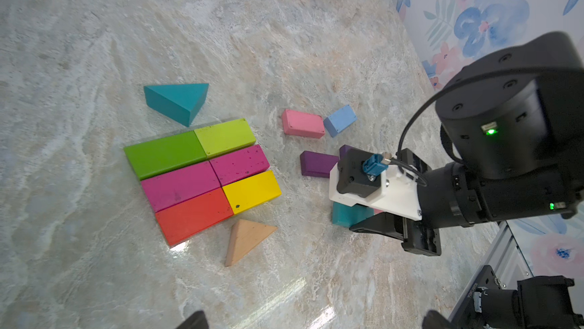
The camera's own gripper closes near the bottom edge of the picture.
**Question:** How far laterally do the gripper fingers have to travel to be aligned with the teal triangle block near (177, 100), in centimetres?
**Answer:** 13.4 centimetres left.

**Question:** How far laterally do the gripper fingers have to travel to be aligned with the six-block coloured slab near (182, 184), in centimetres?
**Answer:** 12.7 centimetres left.

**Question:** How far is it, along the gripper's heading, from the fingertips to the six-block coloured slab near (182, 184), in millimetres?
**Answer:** 130 millimetres.

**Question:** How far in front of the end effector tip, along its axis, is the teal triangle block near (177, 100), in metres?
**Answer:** 0.168 metres.

